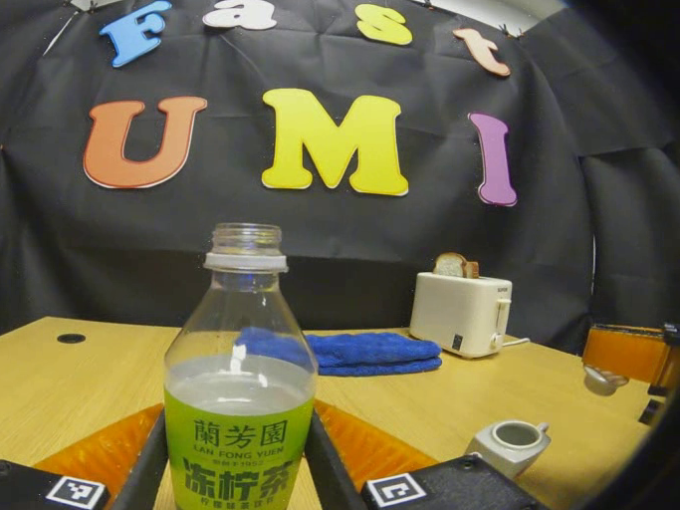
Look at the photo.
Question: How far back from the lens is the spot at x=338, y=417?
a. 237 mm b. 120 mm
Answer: b

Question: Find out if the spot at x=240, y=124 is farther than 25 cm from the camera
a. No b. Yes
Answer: b

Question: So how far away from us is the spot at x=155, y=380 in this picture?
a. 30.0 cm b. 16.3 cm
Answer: a

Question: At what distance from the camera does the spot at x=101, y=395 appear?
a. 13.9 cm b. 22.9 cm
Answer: b

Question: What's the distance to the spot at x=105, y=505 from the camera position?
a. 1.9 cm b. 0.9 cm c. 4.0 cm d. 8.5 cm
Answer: c

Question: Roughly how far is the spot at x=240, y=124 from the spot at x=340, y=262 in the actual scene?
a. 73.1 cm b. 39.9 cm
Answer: b

